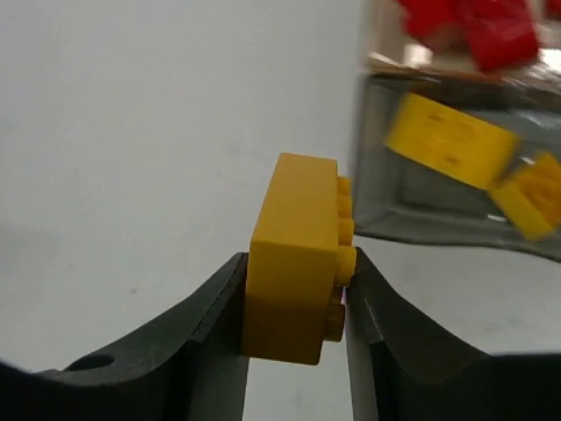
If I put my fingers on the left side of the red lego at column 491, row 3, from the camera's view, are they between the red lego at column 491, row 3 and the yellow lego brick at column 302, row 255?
yes
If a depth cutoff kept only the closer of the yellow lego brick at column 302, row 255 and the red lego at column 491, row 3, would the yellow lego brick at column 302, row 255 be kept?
yes
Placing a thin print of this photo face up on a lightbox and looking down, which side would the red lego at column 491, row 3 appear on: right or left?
right
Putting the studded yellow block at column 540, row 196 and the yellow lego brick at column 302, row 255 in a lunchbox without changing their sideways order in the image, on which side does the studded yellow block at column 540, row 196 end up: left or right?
right
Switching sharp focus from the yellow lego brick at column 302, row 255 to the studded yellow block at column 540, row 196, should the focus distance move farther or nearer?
farther
